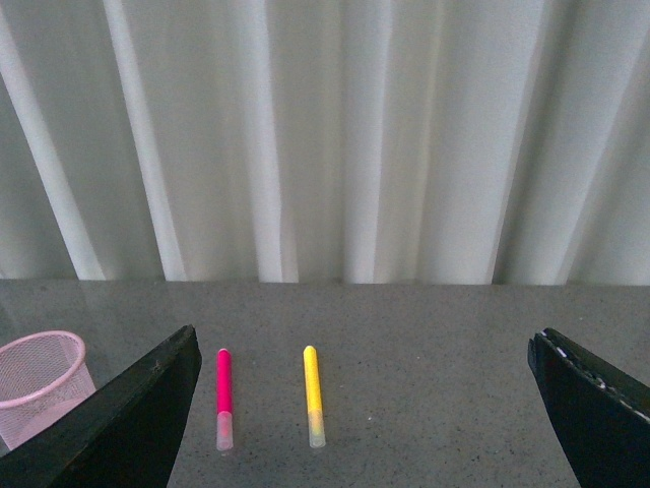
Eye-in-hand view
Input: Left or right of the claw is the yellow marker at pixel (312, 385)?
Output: Left
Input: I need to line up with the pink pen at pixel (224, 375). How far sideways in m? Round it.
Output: Left by 0.12 meters
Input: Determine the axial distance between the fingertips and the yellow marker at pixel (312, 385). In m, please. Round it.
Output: ~0.24 meters
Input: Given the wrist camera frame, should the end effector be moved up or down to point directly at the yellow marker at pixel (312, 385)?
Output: Down
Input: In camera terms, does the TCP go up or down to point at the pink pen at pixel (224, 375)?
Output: Down
